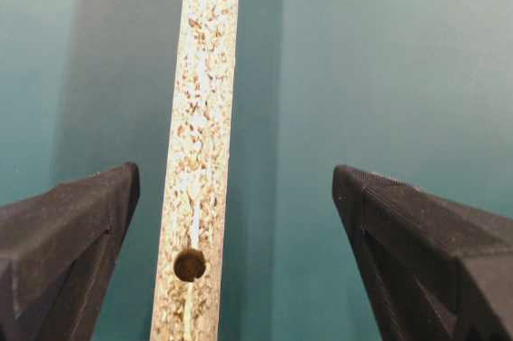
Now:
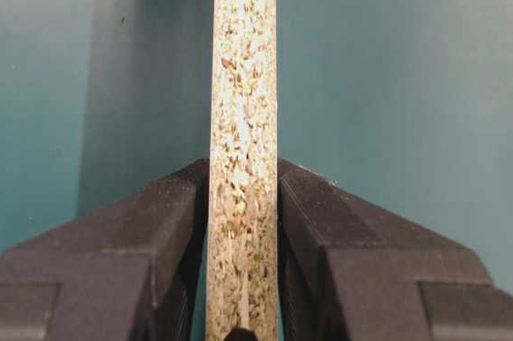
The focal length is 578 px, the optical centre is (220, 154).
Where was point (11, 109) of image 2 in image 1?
[2, 73]
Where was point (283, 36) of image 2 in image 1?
[257, 18]
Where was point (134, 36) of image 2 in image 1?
[119, 13]
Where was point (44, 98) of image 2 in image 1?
[33, 65]
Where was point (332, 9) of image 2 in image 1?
out of view
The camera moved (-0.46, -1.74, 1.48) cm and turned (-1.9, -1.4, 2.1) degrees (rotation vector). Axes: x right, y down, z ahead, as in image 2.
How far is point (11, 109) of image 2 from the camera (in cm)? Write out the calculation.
In image 1: (2, 73)
Lens distortion: small
With the camera's turn undone = (2, 73) rotated by (1.9, 1.4, -2.1) degrees = (14, 62)
Disparity in y = 62 - 109 = -47 px
Pixels from centre = 62 - 154 = -92 px
Depth = (focal length * move down - pixels from centre * move ahead) / disparity = (578 * (-1.74) - (-92) * 1.48) / (-47) = (-1005.72 - (-136.16)) / (-47) = -869.56 / (-47) = 18.5 cm
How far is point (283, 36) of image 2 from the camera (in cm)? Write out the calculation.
In image 1: (257, 18)
Lens distortion: small
With the camera's turn undone = (257, 18) rotated by (1.9, 1.4, -2.1) degrees = (266, -4)
Disparity in y = -4 - 36 = -40 px
Pixels from centre = -4 - 154 = -158 px
Depth = (focal length * move down - pixels from centre * move ahead) / disparity = (578 * (-1.74) - (-158) * 1.48) / (-40) = (-1005.72 - (-233.84)) / (-40) = -771.88 / (-40) = 19.3 cm
